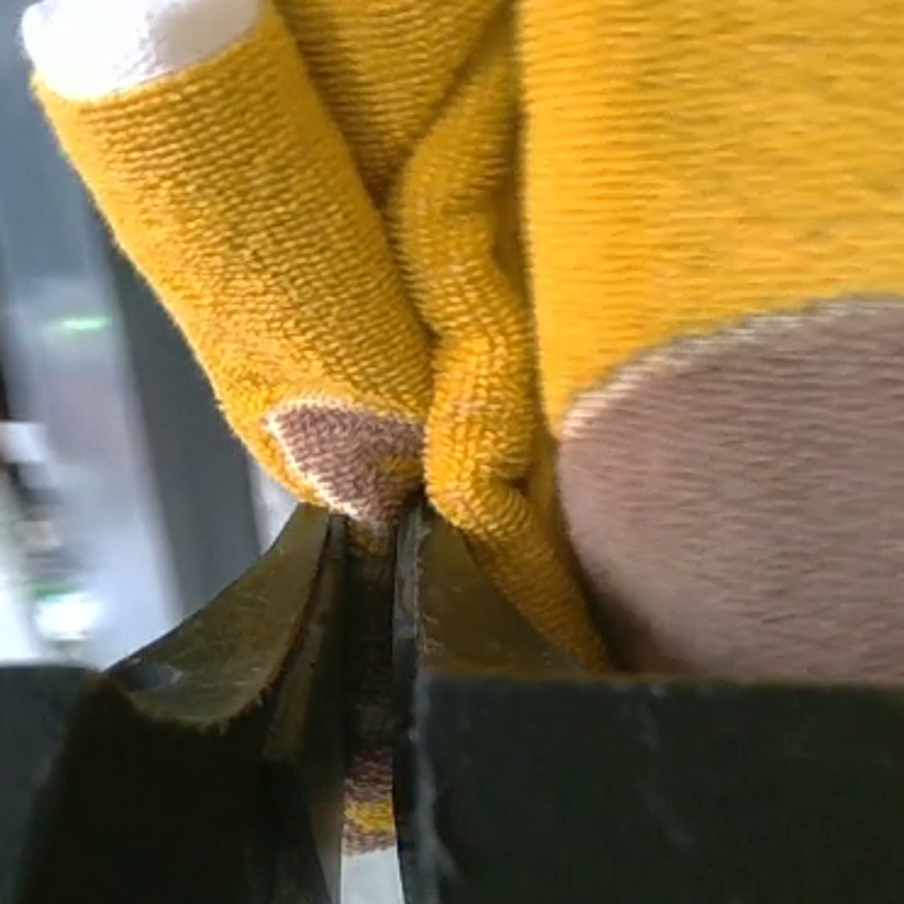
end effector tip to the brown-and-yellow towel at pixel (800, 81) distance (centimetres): 9.0
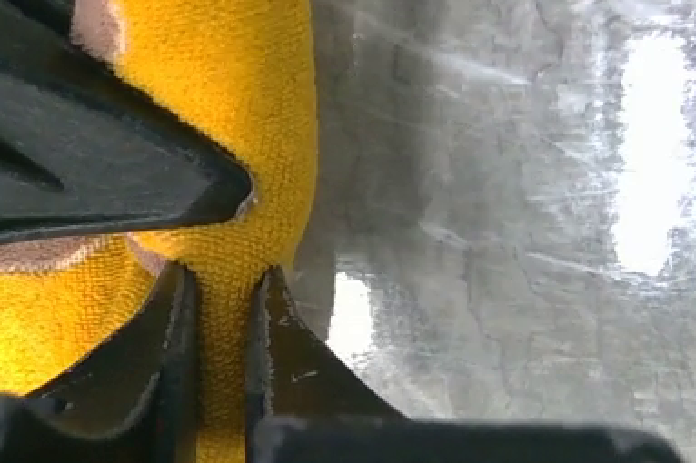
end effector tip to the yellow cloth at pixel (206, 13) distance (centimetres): 5.8
